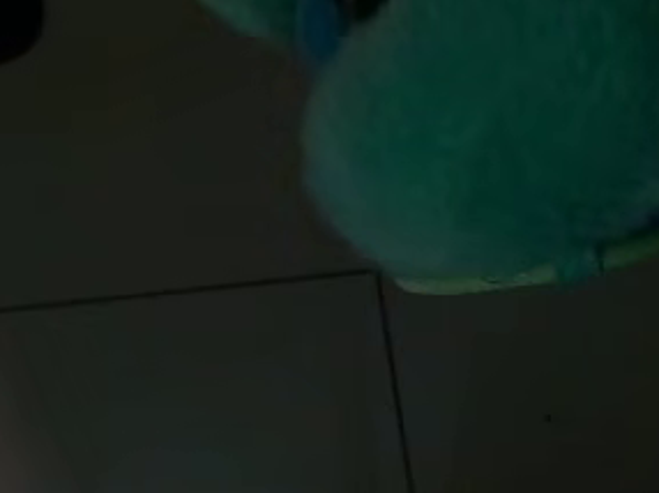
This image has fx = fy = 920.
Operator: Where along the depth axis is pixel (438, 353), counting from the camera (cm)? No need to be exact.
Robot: Around 76 cm
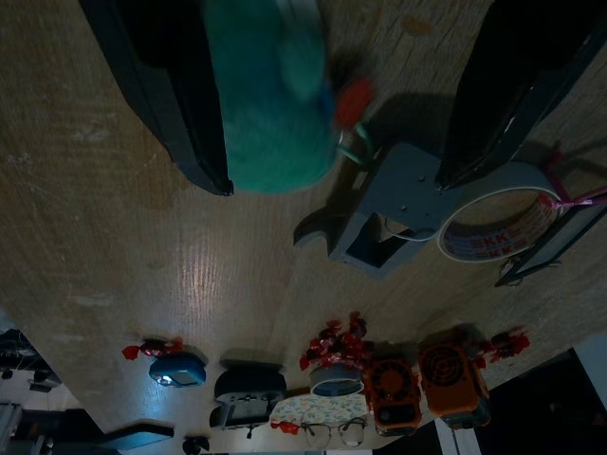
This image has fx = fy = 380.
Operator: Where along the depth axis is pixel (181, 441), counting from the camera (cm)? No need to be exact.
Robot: Around 83 cm
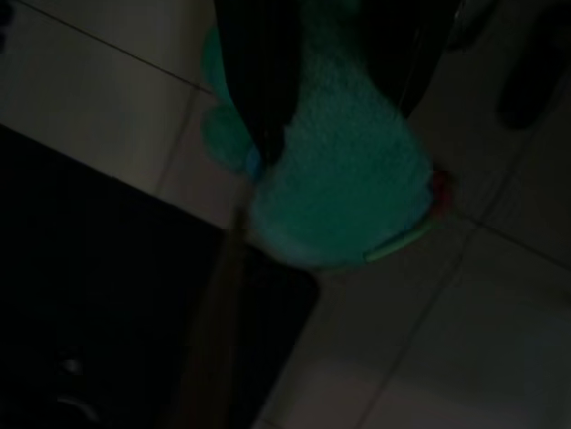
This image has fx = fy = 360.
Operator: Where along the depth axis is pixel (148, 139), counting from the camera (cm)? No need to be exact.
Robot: Around 70 cm
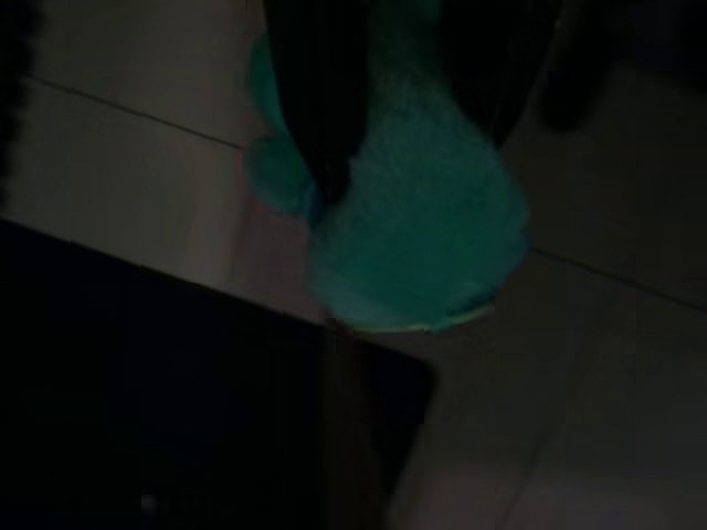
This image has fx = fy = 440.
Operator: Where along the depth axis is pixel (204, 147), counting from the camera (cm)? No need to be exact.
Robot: Around 66 cm
